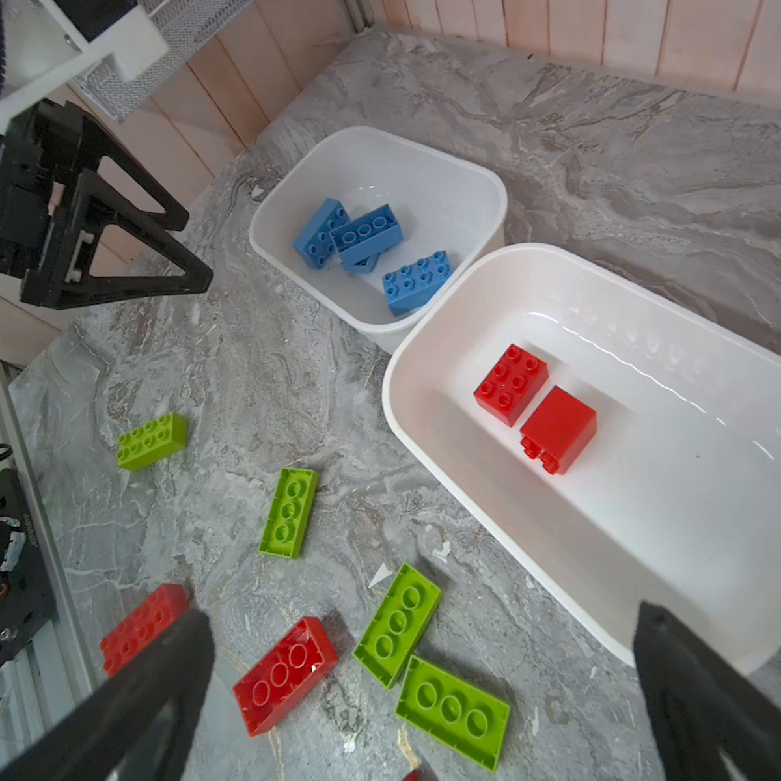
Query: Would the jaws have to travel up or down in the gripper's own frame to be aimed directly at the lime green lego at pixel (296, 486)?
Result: down
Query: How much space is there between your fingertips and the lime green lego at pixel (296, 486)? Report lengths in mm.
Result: approx. 290 millimetres
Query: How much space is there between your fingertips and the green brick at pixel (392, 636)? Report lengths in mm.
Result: approx. 220 millimetres
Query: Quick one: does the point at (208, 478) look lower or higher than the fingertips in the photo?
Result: higher
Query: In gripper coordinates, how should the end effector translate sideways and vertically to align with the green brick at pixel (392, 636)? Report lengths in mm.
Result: 25 millimetres to the left, 178 millimetres down
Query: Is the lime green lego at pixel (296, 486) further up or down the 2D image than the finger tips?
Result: up
